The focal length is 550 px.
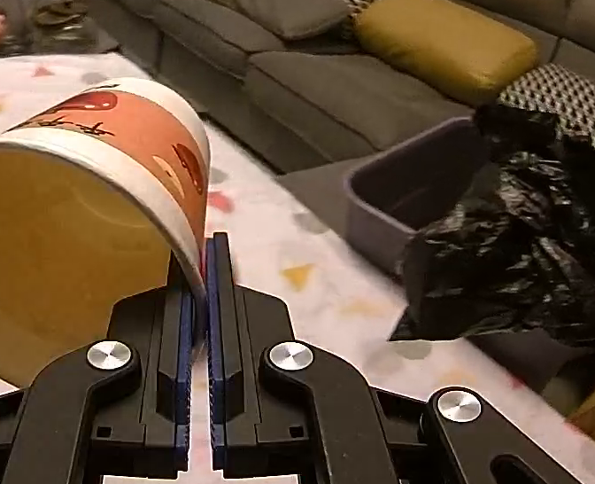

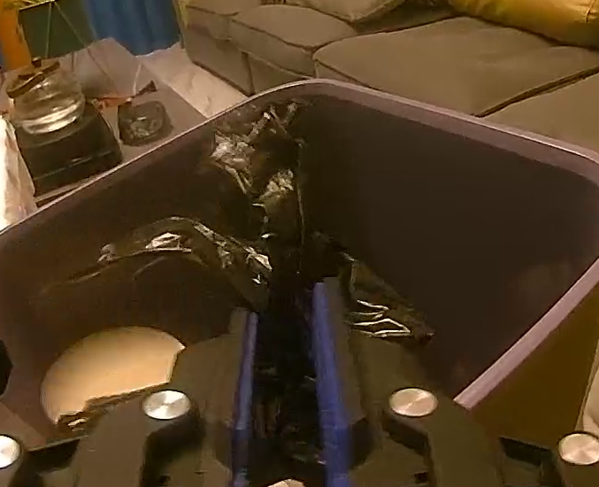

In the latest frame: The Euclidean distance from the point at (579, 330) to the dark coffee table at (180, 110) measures 1124 millimeters.
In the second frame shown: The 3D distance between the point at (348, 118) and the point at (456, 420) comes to 218 millimeters.
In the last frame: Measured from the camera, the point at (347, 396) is 87 millimeters away.
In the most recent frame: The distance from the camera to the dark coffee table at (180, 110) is 1166 millimeters.
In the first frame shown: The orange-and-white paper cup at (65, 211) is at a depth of 149 millimeters.
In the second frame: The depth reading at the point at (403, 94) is 1185 millimeters.
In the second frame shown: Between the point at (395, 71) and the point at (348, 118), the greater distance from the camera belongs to the point at (395, 71).
